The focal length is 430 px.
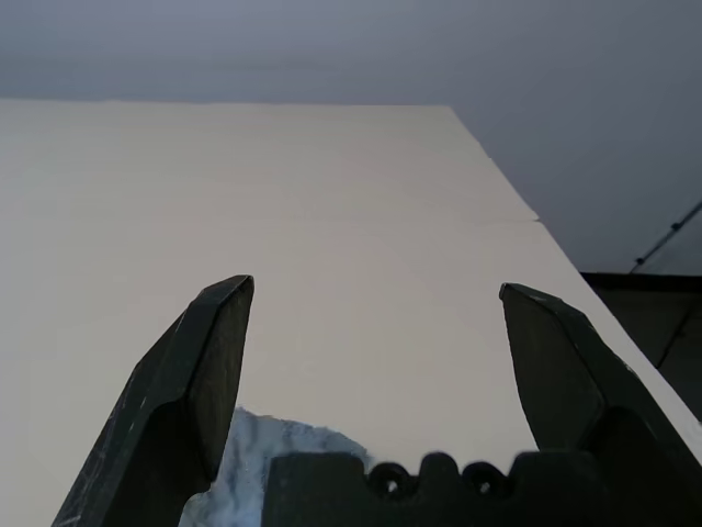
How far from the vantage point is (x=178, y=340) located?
8.6 centimetres

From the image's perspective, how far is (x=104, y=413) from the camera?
242mm

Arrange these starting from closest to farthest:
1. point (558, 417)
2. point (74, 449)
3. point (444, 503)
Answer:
point (444, 503), point (558, 417), point (74, 449)

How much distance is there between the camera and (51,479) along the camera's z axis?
0.687ft

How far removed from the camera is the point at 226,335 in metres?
0.099

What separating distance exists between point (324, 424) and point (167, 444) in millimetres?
166

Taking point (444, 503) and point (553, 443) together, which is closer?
point (444, 503)

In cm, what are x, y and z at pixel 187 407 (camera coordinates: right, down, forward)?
(-2.8, 2.5, 7.5)

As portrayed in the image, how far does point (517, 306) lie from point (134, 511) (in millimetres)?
95

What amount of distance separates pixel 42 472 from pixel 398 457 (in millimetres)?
177

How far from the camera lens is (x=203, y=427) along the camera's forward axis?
81 mm

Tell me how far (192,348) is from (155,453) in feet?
0.066

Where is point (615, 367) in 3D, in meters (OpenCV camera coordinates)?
(0.053, 0.020, 0.083)

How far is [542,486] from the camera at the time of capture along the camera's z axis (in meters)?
0.061

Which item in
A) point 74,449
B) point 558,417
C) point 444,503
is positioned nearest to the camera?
point 444,503

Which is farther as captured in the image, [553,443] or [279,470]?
[553,443]

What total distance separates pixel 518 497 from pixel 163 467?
56mm

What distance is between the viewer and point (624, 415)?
7.5cm

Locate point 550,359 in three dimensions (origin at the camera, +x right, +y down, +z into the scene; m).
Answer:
(0.046, 0.022, 0.096)

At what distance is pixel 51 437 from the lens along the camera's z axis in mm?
230

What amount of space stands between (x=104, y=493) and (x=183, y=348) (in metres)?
0.029

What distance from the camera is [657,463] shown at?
69 millimetres

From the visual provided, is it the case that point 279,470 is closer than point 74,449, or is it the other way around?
point 279,470
